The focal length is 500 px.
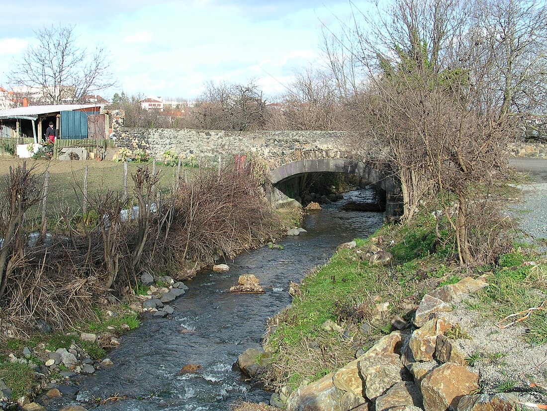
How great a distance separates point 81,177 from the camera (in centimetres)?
1407

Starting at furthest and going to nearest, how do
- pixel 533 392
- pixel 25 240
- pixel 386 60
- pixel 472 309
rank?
pixel 386 60
pixel 25 240
pixel 472 309
pixel 533 392

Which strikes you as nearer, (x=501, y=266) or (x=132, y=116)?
(x=501, y=266)

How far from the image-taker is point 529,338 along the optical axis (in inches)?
172

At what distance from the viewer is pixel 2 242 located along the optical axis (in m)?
7.21

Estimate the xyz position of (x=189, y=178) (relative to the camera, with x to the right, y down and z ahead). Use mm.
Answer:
(-2322, -758, 13922)

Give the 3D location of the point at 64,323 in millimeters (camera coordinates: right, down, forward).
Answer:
(-3171, 1779, 7617)

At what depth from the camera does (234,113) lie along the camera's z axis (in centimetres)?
2452

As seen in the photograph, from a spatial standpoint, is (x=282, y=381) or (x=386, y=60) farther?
(x=386, y=60)

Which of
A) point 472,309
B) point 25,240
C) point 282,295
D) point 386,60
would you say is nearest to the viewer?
point 472,309

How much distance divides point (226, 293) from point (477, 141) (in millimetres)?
5578

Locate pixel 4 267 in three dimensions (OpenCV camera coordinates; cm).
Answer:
(-382, 88, 712)

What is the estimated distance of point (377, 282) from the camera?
26.5 ft

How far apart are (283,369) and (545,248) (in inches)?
155

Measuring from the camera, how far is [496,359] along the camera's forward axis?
4145mm

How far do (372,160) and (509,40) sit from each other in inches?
206

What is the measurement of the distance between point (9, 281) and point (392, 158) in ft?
29.0

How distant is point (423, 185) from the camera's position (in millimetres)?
12383

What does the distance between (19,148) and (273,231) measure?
40.7 feet

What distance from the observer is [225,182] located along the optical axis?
44.0ft

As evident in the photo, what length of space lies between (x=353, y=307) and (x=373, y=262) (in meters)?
2.51

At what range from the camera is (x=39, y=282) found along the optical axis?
7461mm

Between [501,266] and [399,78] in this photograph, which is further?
[399,78]
